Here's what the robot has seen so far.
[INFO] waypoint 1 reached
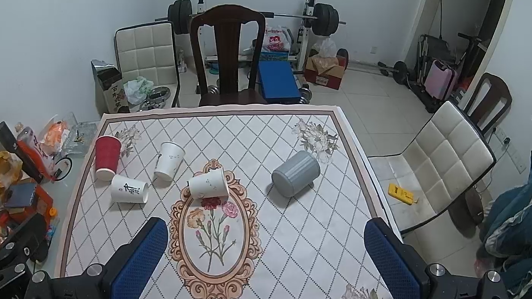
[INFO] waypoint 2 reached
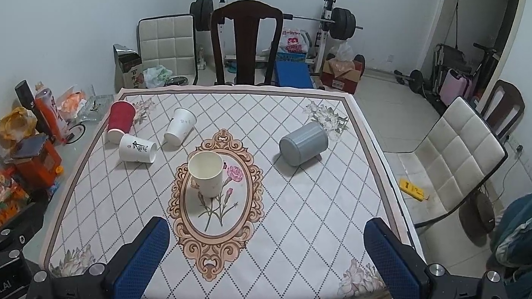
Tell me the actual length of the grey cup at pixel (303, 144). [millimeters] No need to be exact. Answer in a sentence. I'd put the grey cup at pixel (303, 144) at 126 millimeters.
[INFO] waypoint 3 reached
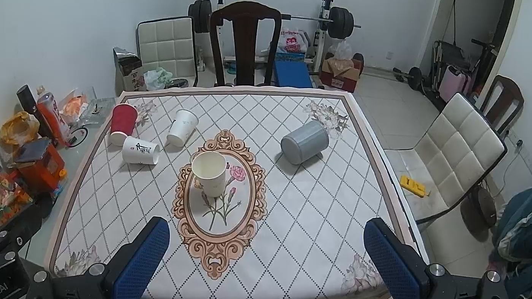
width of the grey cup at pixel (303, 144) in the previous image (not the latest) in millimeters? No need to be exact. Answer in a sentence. I'd estimate 79 millimeters.
